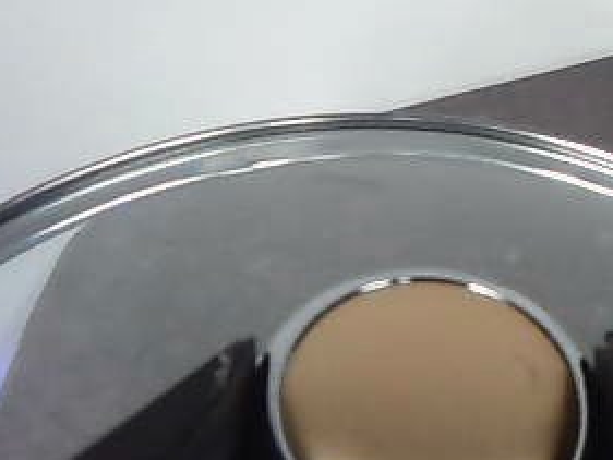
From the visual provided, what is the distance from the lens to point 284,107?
2.771ft

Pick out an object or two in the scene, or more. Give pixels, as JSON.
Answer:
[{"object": "glass lid", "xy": [149, 236]}]

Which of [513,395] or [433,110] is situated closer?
[513,395]

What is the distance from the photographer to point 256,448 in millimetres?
124

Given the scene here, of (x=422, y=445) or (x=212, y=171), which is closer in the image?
(x=422, y=445)

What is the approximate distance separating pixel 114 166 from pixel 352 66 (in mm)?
623

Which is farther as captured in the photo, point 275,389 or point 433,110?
point 433,110

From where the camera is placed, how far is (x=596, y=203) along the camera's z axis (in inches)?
8.24

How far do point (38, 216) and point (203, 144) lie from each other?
36 mm

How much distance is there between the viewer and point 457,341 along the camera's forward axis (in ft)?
0.404

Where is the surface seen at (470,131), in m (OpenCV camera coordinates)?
(0.037, -0.022, 0.220)

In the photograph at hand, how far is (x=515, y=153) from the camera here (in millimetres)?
216

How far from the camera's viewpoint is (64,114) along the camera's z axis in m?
0.848

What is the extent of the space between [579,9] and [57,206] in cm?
64.9

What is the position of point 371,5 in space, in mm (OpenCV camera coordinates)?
(52, -180, 782)

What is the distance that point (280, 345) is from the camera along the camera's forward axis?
0.411 ft

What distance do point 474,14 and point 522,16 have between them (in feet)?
0.130

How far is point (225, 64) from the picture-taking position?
0.818m
